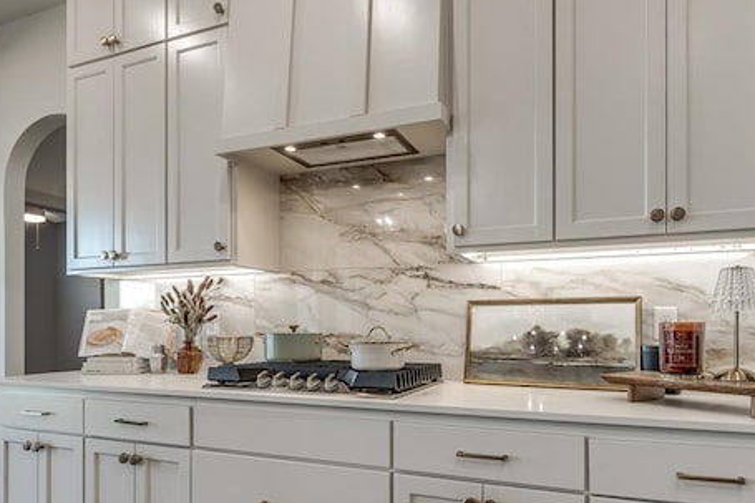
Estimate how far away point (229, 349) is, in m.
2.459
